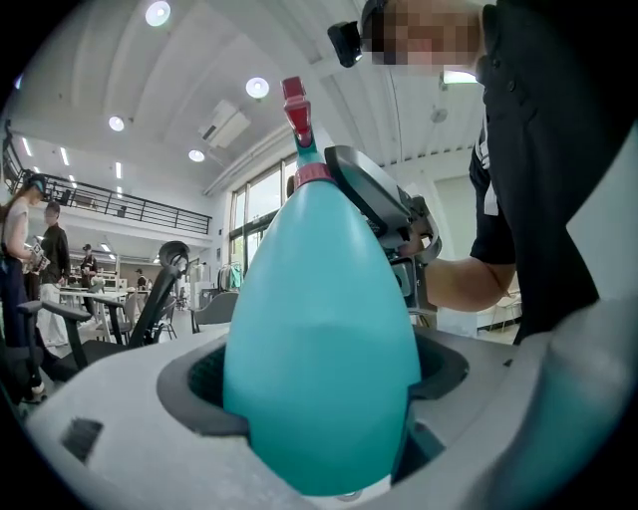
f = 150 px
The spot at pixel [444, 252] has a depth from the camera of 1.9 metres.
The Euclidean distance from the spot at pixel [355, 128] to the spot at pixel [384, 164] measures 0.9 metres.
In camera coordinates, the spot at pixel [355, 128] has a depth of 1.7 metres.
